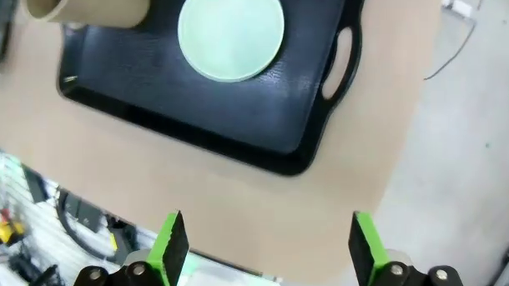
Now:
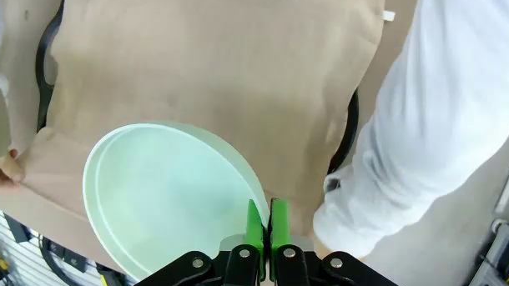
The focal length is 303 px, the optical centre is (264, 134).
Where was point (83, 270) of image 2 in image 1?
[96, 231]
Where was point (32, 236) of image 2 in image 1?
[49, 196]
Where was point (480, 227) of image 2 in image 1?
out of view
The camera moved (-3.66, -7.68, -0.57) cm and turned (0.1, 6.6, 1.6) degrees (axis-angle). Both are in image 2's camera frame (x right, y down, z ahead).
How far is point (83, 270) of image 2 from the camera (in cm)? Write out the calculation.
In image 1: (96, 231)
Lens distortion: too large to triangulate
Depth by eye ≈ 56.7 cm
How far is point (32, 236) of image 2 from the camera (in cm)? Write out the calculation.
In image 1: (49, 196)
Lens distortion: too large to triangulate
Depth by eye ≈ 56.5 cm
